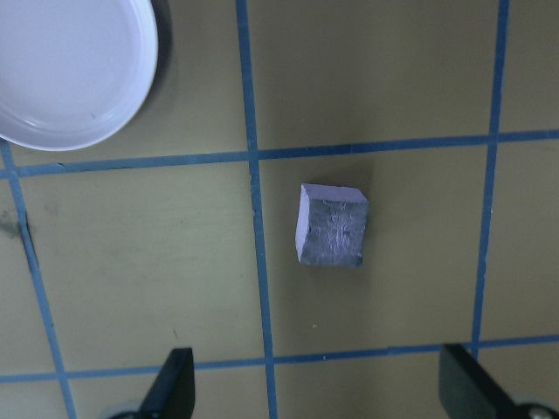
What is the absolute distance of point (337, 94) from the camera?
38.9 cm

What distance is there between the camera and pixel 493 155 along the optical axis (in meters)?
0.410

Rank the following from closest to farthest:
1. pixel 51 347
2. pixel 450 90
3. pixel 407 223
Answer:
1. pixel 450 90
2. pixel 407 223
3. pixel 51 347

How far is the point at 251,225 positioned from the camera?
16.64 inches

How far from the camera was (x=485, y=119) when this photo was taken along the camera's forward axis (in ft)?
1.310

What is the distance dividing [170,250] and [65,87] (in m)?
0.186

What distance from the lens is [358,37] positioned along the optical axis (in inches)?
14.79

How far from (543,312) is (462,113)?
10.04 inches

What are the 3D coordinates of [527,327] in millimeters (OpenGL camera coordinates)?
(282, -140, -466)

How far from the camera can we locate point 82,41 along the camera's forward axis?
367 mm

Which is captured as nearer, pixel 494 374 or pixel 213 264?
pixel 213 264

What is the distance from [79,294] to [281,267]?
22.1cm

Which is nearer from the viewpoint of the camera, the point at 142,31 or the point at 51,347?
the point at 142,31

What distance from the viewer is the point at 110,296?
44.0 centimetres

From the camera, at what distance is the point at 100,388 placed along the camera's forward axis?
0.472 m

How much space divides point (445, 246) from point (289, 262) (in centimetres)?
16.9

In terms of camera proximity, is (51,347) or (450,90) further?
(51,347)

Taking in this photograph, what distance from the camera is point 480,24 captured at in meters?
0.376

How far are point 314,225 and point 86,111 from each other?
24.0 cm

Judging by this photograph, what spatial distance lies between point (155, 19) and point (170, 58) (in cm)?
3.6

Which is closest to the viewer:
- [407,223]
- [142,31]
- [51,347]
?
[142,31]

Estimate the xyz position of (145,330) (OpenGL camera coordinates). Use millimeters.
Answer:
(-156, -138, -452)

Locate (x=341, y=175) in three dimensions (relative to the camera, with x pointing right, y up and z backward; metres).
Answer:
(0.057, 0.033, -0.411)
